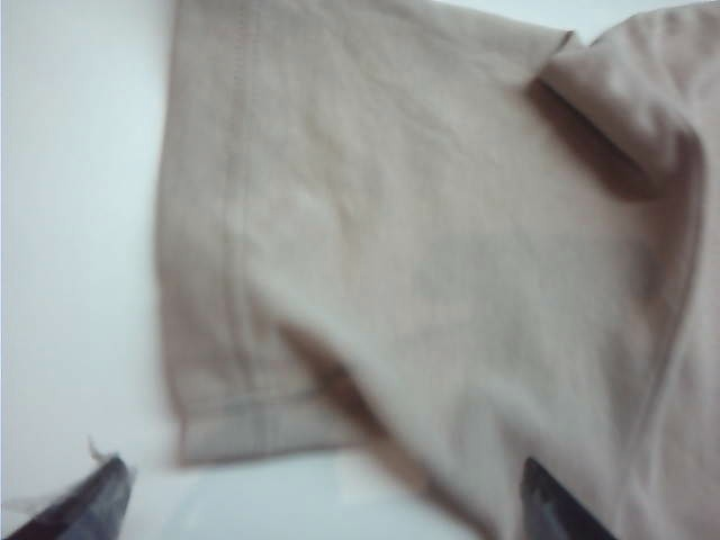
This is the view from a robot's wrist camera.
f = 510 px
the sleeve @ [630, 101] approach depth from the gripper tips = 6 in
the T-shirt @ [231, 225] approach depth from the gripper tips = 3 in
lateral and vertical gripper move to the sleeve @ [630, 101] = right 5 in, up 1 in
